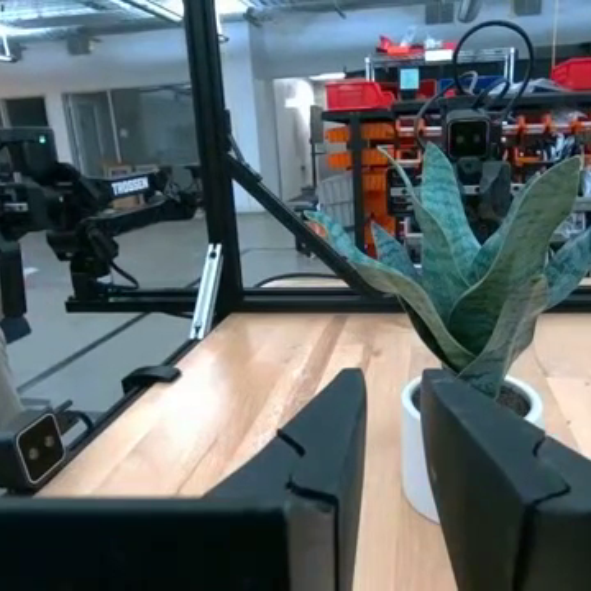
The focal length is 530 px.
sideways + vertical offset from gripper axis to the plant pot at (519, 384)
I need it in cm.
11.9 centimeters to the right, then 13.4 centimeters down.

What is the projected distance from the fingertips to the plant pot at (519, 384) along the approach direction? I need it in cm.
23.6 centimeters.

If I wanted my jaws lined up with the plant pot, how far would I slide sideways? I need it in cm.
11.9 centimeters to the right.

